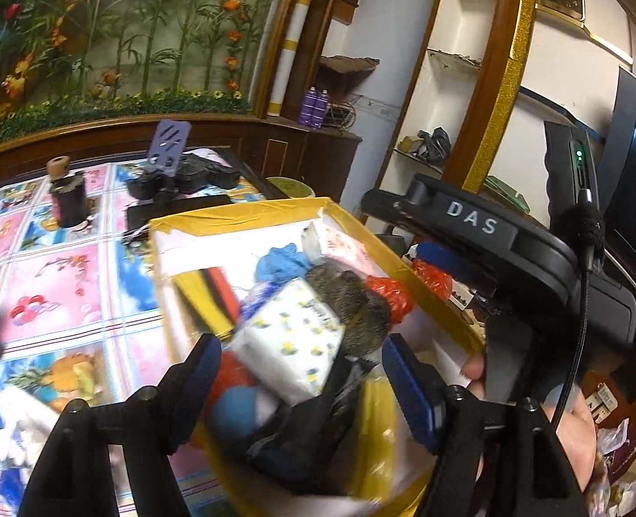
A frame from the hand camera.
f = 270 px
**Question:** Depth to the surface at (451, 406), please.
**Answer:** 6.6 cm

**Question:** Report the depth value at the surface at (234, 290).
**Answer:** 23.3 cm

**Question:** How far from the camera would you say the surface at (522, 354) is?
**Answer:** 9.9 cm

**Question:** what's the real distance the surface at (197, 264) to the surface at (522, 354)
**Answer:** 28.2 cm

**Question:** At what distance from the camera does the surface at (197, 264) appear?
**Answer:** 26.5 cm

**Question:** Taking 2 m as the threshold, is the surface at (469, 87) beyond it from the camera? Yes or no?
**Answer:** no

